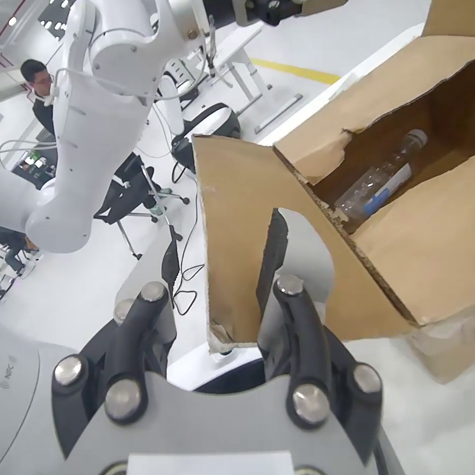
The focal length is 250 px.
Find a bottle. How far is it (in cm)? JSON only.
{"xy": [366, 196], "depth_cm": 32.3}
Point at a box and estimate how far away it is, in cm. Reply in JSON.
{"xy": [472, 234], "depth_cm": 13.9}
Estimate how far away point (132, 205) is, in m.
2.044
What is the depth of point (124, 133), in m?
0.332
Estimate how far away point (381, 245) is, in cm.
17.5
